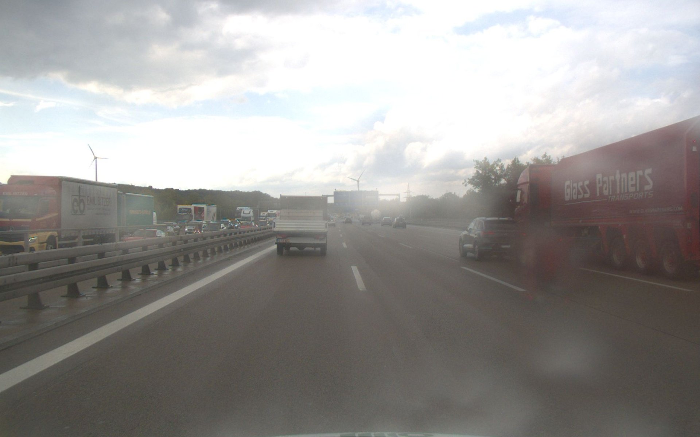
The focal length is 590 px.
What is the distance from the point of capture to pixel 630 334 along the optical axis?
25.3 feet

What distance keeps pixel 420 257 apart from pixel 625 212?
729cm

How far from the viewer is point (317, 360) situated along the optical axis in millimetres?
6133

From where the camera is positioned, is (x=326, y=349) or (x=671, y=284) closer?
(x=326, y=349)

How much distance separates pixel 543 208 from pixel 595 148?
522 cm

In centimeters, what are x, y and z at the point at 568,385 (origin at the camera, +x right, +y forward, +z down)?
(193, 533, 148)

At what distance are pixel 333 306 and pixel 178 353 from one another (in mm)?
3797

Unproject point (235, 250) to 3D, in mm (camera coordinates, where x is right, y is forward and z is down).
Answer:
(-4968, 24284, 1381)

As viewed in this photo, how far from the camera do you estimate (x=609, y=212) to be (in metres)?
18.7

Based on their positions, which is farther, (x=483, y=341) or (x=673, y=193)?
(x=673, y=193)

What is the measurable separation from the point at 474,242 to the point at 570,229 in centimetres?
483

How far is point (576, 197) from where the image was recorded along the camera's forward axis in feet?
69.4

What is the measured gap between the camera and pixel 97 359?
6.26 meters

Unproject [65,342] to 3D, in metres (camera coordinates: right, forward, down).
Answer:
(-3.42, 6.94, 1.43)

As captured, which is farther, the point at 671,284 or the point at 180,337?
the point at 671,284

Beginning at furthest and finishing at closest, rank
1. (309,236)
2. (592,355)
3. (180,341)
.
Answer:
(309,236)
(180,341)
(592,355)

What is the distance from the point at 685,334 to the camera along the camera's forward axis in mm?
7610

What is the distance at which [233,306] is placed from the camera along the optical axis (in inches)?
388

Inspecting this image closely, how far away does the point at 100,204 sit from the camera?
3502cm

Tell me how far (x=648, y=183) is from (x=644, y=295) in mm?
5924

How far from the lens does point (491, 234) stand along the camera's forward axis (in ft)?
64.4

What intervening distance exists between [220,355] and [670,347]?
513 cm

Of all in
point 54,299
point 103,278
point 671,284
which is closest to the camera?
point 54,299
